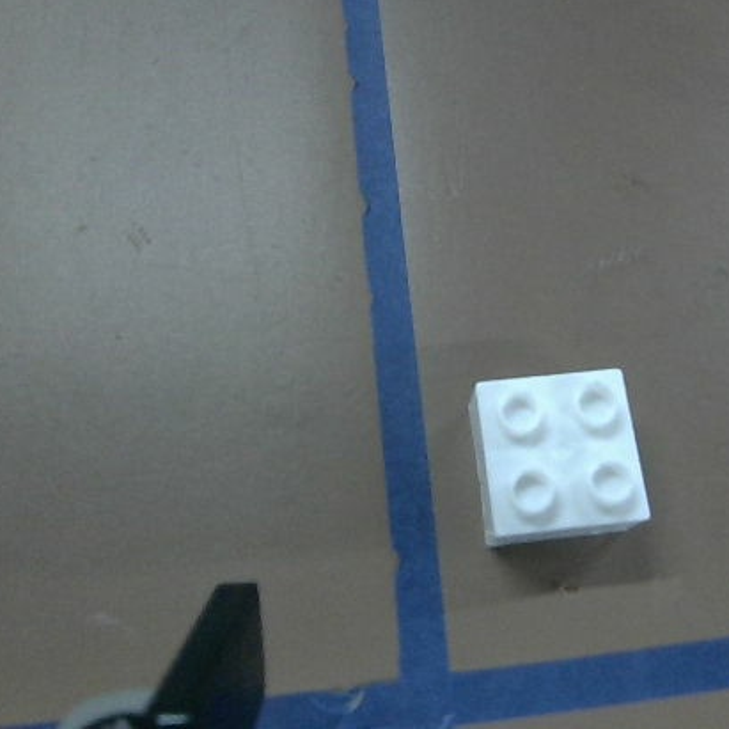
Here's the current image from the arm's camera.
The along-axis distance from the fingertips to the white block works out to 1.4 centimeters.
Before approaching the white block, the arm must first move 1.1 centimeters to the right and 2.9 centimeters up.
